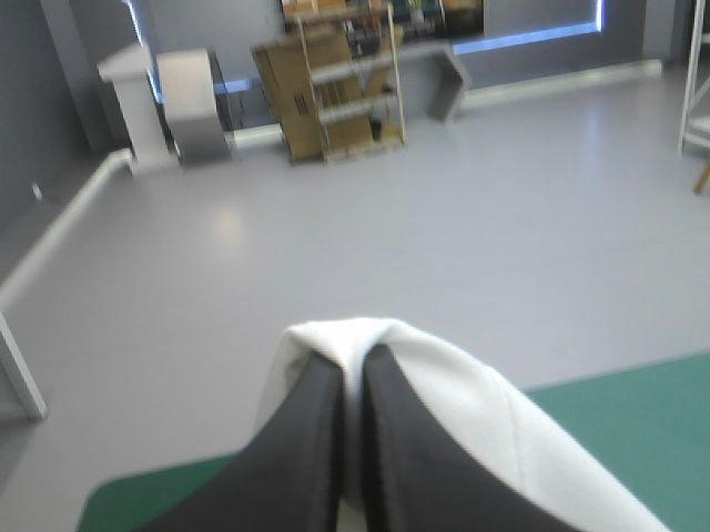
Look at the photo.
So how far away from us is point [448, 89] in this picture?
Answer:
535.5 cm
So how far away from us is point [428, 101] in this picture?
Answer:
541.7 cm
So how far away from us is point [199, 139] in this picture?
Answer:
489.4 cm
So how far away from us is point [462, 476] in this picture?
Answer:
7.0 cm
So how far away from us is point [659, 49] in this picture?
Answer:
596.7 cm
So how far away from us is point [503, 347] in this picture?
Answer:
192.2 cm
